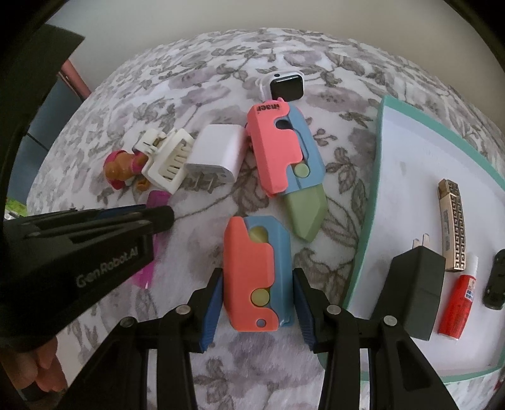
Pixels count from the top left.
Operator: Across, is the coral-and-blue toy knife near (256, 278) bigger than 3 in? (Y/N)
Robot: N.
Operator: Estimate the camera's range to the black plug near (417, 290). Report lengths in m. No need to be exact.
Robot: 0.07 m.
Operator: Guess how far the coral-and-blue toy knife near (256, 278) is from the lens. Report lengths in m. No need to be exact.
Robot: 0.10 m.
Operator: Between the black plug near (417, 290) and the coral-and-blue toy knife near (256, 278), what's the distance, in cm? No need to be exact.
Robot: 9 cm.
